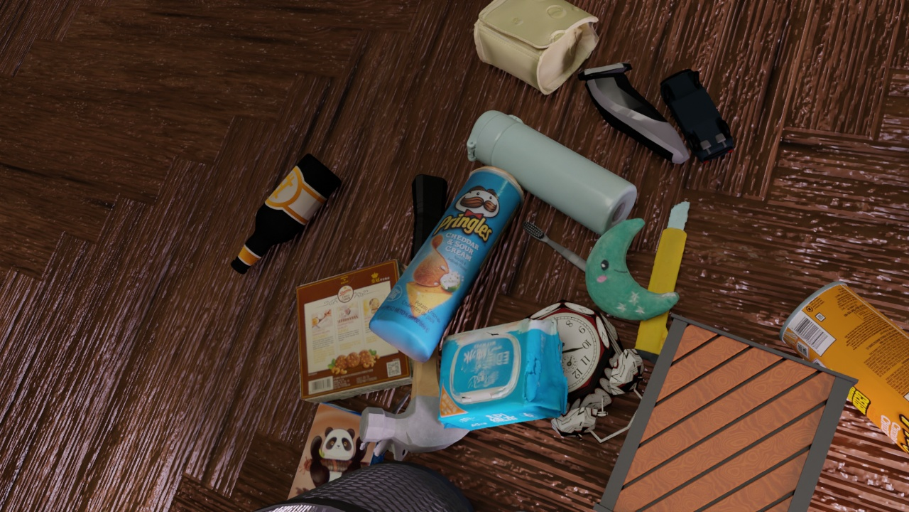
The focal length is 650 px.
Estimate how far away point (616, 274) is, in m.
0.661
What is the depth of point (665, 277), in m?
0.674
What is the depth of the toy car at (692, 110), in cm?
71.7
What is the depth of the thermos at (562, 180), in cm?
74.7
